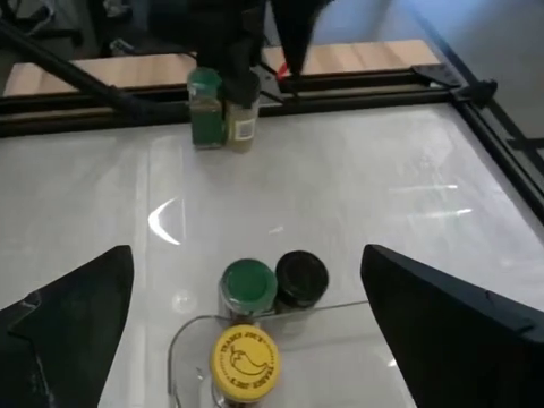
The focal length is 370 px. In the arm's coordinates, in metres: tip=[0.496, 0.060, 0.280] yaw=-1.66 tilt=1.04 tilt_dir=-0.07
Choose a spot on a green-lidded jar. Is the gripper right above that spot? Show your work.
Green-lidded jar: pixel (247, 287)
Spot straight below the gripper: (242, 396)
Offset right in the image ≈ 0.006 m
Offset up in the image ≈ 0.079 m
Image right, in the arm's axes = (cos(yaw), sin(yaw)) = (cos(-1.66), sin(-1.66)) = (-0.089, -0.996)
Image up, in the arm's axes = (-sin(yaw), cos(yaw)) = (0.996, -0.089)
Move = offset right × image right + offset up × image up = 0.006 × (-0.089, -0.996) + 0.079 × (0.996, -0.089) = (0.078, -0.013) m
Target = tip + move = (0.496, 0.060) + (0.078, -0.013) = (0.574, 0.047) m
Distance to move = √(0.078² + (-0.013)²) = 0.079 m
Lined up (within 0.02 m)? 0.079 ≥ 0.02, so no
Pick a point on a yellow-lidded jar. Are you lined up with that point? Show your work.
Yellow-lidded jar: pixel (244, 362)
Spot straight below the gripper: (242, 396)
Offset right in the image ≈ 0.001 m
Offset up in the image ≈ 0.020 m
Image right, in the arm's axes = (cos(yaw), sin(yaw)) = (cos(-1.66), sin(-1.66)) = (-0.089, -0.996)
Image up, in the arm's axes = (-sin(yaw), cos(yaw)) = (0.996, -0.089)
Move = offset right × image right + offset up × image up = 0.001 × (-0.089, -0.996) + 0.020 × (0.996, -0.089) = (0.020, -0.003) m
Target = tip + move = (0.496, 0.060) + (0.020, -0.003) = (0.516, 0.057) m
Distance to move = √(0.020² + (-0.003)²) = 0.02022 m
Lined up (within 0.02 m)? 0.02022 ≥ 0.02, so no
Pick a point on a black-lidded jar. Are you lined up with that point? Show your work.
Black-lidded jar: pixel (302, 275)
Spot straight below the gripper: (242, 396)
Offset right in the image ≈ 0.051 m
Offset up in the image ≈ 0.090 m
Image right, in the arm's axes = (cos(yaw), sin(yaw)) = (cos(-1.66), sin(-1.66)) = (-0.089, -0.996)
Image up, in the arm's axes = (-sin(yaw), cos(yaw)) = (0.996, -0.089)
Move = offset right × image right + offset up × image up = 0.051 × (-0.089, -0.996) + 0.090 × (0.996, -0.089) = (0.085, -0.059) m
Target = tip + move = (0.496, 0.060) + (0.085, -0.059) = (0.581, 0.001) m
Distance to move = √(0.085² + (-0.059)²) = 0.103 m
Lined up (within 0.02 m)? 0.103 ≥ 0.02, so no
